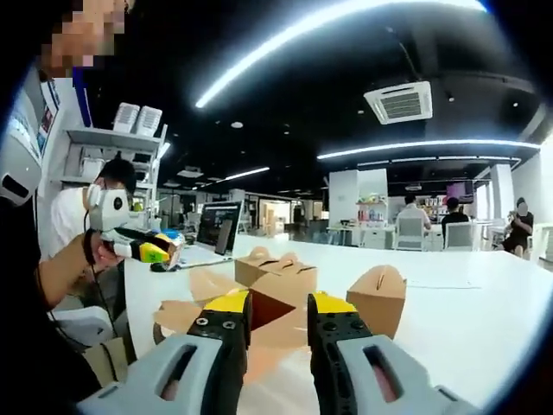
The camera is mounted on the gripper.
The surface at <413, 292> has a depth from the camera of 1.1 ft.
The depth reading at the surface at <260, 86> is 6.8 ft.
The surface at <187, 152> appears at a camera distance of 13.9 ft.
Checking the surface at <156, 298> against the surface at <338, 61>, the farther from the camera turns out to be the surface at <338, 61>.
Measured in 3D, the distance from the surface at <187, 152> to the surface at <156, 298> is 15.8 ft.
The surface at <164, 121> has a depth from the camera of 9.0 ft.
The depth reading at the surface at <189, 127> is 10.2 ft.
